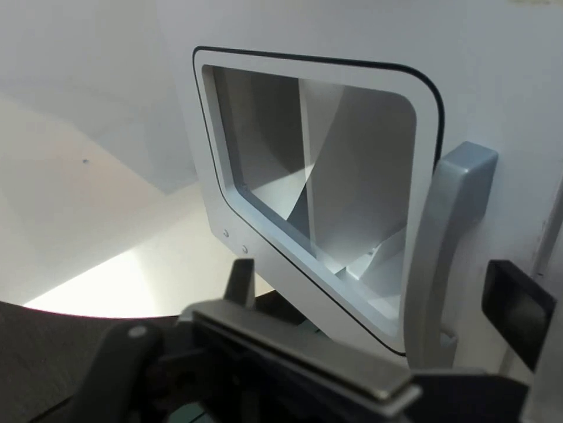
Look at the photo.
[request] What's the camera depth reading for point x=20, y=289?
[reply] 41.0 cm
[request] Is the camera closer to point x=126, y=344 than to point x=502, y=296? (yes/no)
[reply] Yes
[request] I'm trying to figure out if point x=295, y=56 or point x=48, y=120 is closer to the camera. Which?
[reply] Point x=295, y=56
